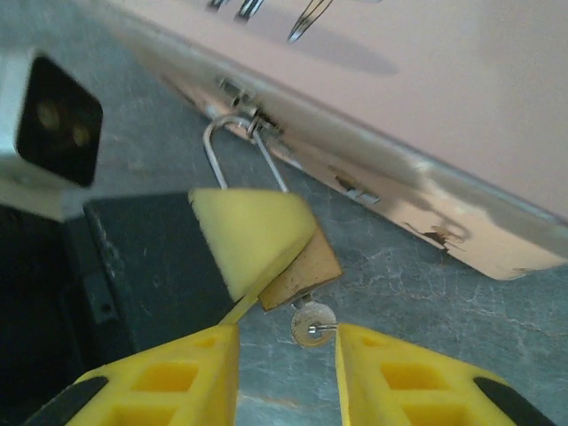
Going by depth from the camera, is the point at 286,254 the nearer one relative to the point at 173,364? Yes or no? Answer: No
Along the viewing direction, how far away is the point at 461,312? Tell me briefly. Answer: 6.7 inches, roughly.
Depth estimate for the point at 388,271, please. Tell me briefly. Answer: Close to 7.3 inches.
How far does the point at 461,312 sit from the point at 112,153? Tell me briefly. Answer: Looks like 10.3 inches.
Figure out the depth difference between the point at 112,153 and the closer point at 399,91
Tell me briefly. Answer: Roughly 6.5 inches.
